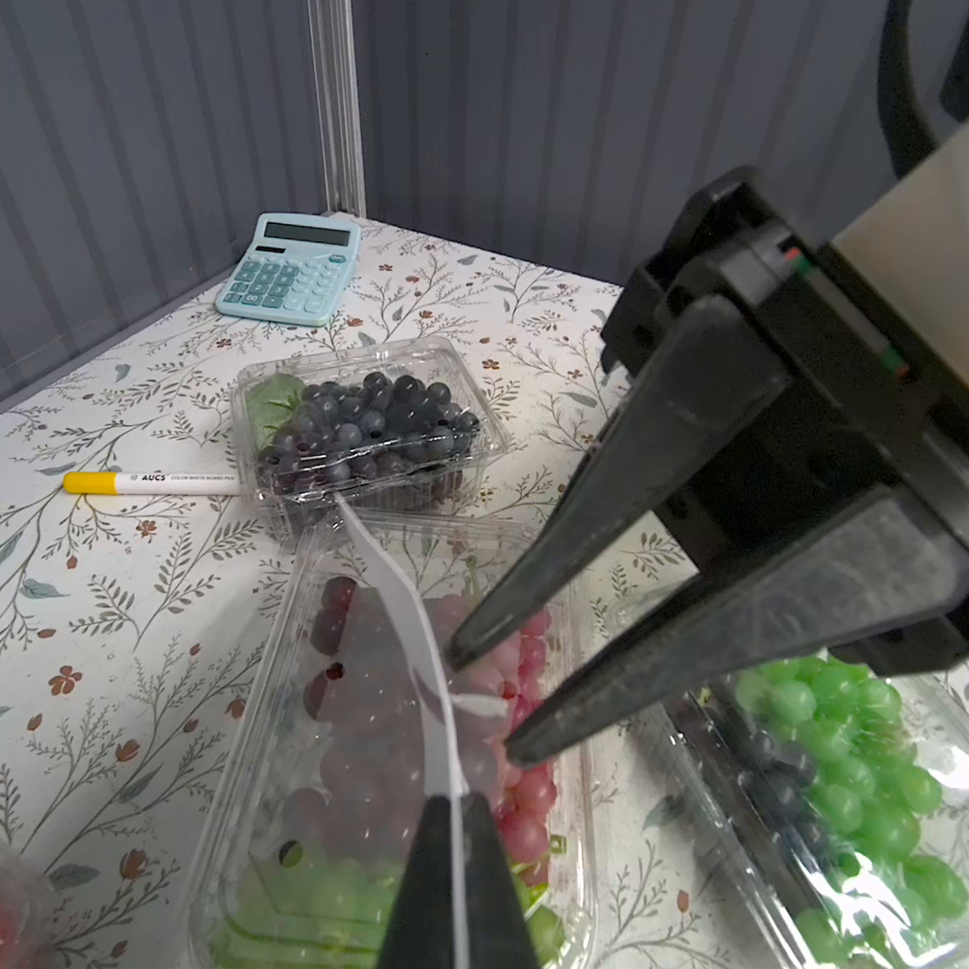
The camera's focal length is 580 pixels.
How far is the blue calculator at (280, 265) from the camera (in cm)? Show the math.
True span ≈ 12.2 cm
Opposite edges: (241, 260), (351, 276)
Span in the image = √((351 − 241)² + (276 − 260)²) = 111 px
Distance = focal length × true span / span in the image = 580 × 12.2 / 111 = 63.7 cm
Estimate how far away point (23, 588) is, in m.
0.367
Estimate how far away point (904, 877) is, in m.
0.234
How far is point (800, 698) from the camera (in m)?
0.273
